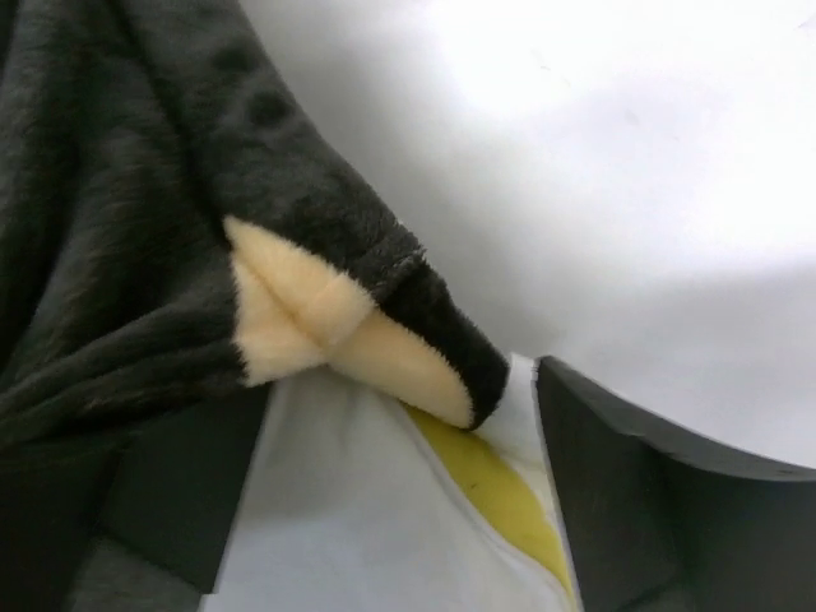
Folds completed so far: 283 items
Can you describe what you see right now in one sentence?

A plush dark grey fabric item with cream and black parts lies on a white surface near my gripper's dark jaws, with white material and a patch of yellow below it.

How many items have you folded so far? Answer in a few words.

283 items

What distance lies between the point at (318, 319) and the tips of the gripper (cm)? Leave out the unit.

3.6

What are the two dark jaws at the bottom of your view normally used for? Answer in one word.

Gripping

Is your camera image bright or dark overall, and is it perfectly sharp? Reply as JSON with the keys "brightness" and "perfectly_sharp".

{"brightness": "bright", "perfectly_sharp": false}

